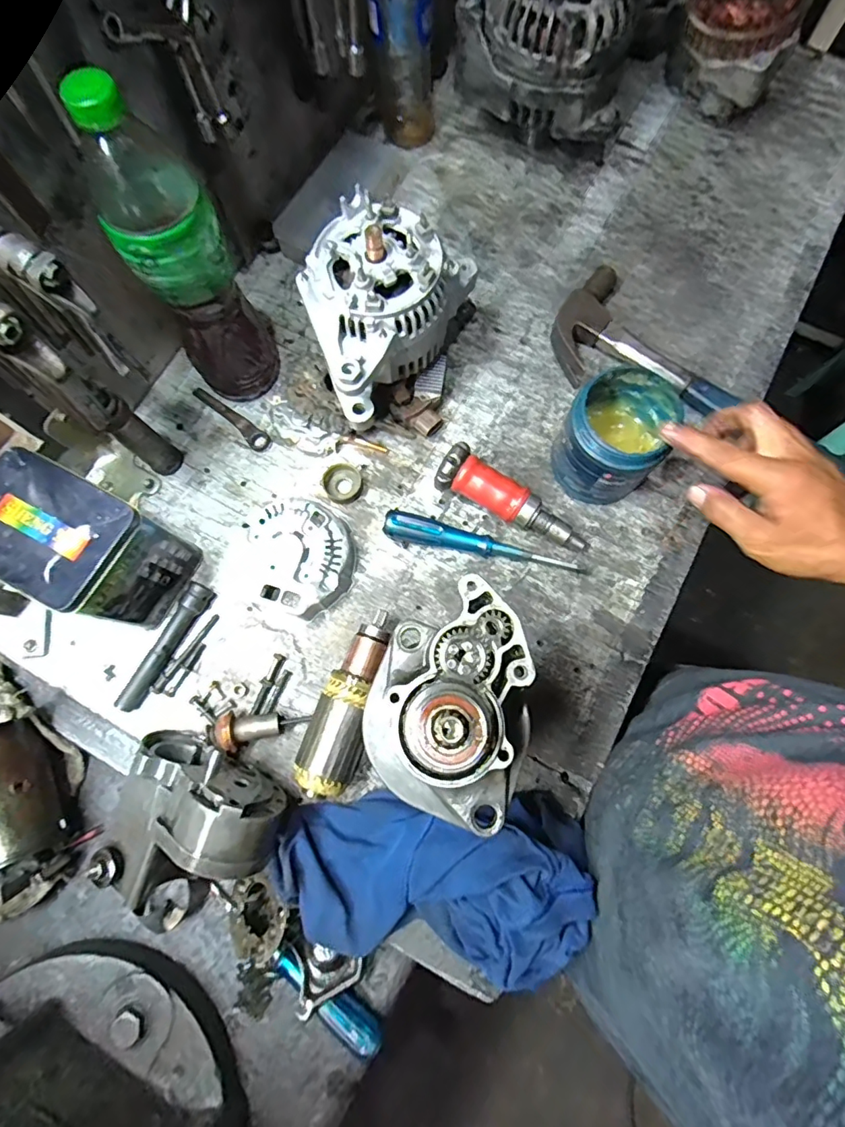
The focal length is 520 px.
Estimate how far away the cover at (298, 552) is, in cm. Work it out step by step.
Edge pixels: (299, 498), (299, 619)
Physical size parallel to the image plane ≈ 11.4 cm
Apparent size = 619 - 498 = 121 px
Distance from the camera = focal length * physical size / apparent size = 520 * 11.4 / 121 = 49.0 cm
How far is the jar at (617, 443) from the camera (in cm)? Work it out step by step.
Edge pixels: (645, 370), (584, 503)
Physical size parallel to the image plane ≈ 13.5 cm
Apparent size = sqrt((645 - 584)^2 + (503 - 370)^2) = 146 px
Distance from the camera = focal length * physical size / apparent size = 520 * 13.5 / 146 = 48.1 cm
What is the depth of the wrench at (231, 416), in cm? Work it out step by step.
Edge pixels: (201, 388), (267, 449)
Physical size parallel to the image plane ≈ 9.3 cm
Apparent size = sqrt((267 - 201)^2 + (449 - 388)^2) = 90 px
Distance from the camera = focal length * physical size / apparent size = 520 * 9.3 / 90 = 53.7 cm
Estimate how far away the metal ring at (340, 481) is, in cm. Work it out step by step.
Edge pixels: (321, 484), (364, 484)
Physical size parallel to the image plane ≈ 4.3 cm
Apparent size = 364 - 321 = 43 px
Distance from the camera = focal length * physical size / apparent size = 520 * 4.3 / 43 = 52.0 cm
